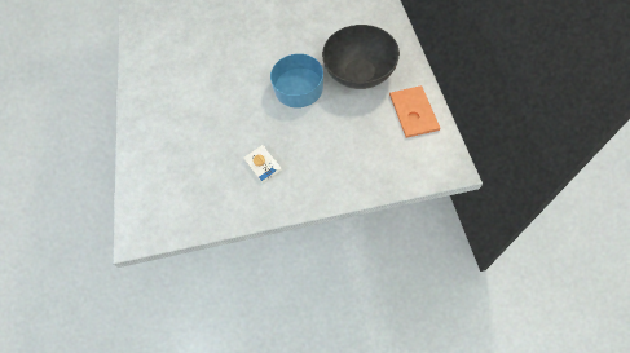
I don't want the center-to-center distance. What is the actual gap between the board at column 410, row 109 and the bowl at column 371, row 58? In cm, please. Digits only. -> 3.0
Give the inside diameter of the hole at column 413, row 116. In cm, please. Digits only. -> 2.5
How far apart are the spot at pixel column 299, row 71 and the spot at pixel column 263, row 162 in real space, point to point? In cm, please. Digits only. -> 26.6
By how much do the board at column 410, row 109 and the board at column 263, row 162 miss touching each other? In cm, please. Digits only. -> 28.0
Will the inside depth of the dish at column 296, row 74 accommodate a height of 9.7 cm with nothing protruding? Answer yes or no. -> No
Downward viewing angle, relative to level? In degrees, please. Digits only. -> 64
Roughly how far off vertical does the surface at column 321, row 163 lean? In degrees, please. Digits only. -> 90
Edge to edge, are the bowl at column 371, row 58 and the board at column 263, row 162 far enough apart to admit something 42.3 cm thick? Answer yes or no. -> No
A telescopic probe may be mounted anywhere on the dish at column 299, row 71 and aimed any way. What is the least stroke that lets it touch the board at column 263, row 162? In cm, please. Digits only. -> 11.9
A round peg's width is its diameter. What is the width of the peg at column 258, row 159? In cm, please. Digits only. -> 2.5
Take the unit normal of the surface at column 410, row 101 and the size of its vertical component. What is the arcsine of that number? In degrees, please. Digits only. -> 90
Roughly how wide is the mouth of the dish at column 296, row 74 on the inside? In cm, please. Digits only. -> 12.0
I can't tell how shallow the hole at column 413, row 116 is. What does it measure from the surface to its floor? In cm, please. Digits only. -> 0.8
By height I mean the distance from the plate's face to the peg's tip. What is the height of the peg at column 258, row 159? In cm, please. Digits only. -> 0.7
